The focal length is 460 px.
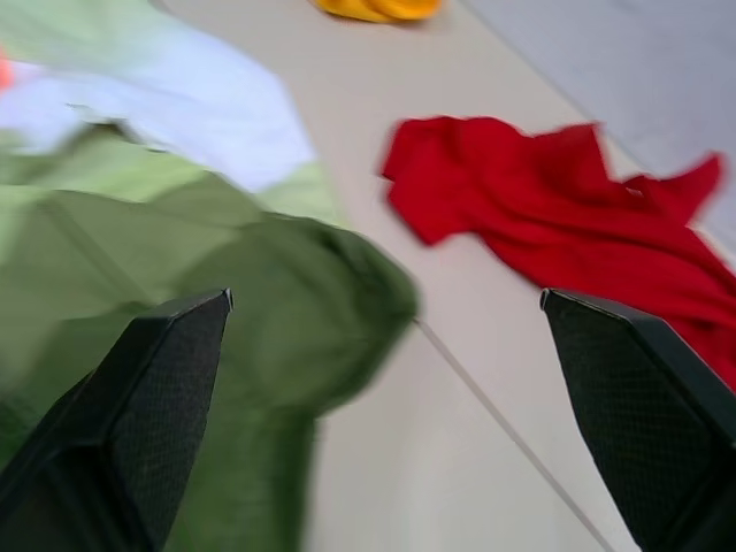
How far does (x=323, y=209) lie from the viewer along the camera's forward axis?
11.10 inches

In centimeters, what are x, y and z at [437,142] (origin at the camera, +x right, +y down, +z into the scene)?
(5.6, -9.9, 33.8)

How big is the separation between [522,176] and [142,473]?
1.113 feet

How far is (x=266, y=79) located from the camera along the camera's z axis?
34.5 cm

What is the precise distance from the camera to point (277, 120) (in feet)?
1.053

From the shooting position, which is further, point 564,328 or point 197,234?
point 197,234

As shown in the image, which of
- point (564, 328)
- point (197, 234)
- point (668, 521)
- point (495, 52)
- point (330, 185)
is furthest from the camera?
point (495, 52)

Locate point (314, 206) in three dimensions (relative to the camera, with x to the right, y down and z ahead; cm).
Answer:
(-2.9, -4.3, 28.1)

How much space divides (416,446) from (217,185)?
16.8 centimetres

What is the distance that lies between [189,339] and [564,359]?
0.248 feet

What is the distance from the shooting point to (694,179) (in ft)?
1.116

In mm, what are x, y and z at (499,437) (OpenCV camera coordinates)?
(69, 81, 226)

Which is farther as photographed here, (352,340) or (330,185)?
(330,185)

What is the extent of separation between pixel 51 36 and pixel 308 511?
307 millimetres

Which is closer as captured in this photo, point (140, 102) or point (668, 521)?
point (668, 521)

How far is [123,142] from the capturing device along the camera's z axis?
0.805 feet

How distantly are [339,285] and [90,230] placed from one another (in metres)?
0.114

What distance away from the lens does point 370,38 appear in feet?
1.494

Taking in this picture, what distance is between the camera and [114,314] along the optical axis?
0.179 m

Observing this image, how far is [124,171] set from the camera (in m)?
0.231

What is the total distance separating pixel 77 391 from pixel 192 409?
0.073 ft

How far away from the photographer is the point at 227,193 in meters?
0.244

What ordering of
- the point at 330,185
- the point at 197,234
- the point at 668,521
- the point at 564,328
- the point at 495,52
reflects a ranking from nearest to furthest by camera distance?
1. the point at 668,521
2. the point at 564,328
3. the point at 197,234
4. the point at 330,185
5. the point at 495,52
